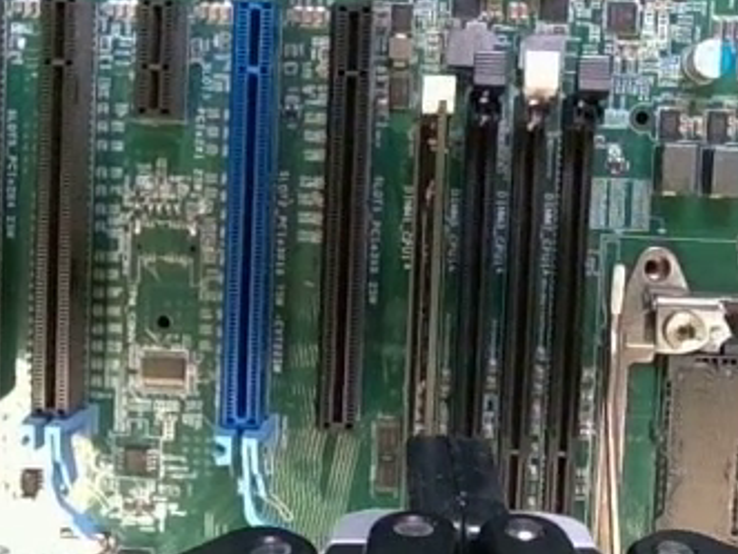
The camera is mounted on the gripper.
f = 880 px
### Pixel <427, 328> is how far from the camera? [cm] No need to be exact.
About 19 cm

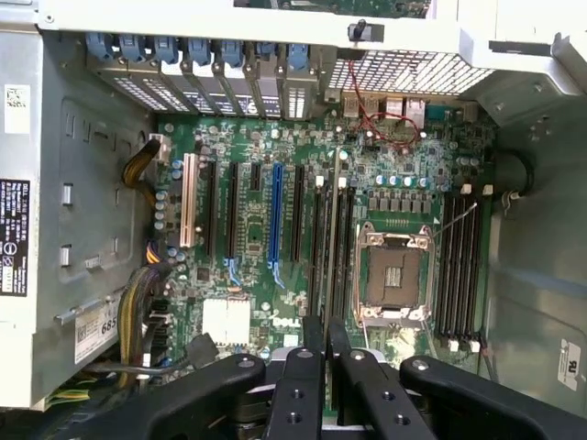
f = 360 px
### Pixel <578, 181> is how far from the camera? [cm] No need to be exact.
About 25 cm

